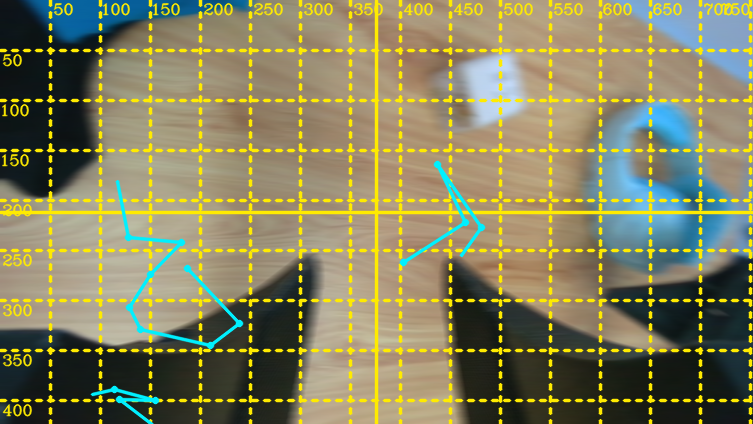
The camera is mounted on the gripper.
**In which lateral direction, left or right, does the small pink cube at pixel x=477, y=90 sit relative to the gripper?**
Right.

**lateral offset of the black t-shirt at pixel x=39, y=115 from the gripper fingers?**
Left: 0.204 meters.

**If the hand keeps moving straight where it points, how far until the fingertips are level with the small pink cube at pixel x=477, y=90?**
0.207 meters.

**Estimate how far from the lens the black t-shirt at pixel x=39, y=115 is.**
0.225 meters.

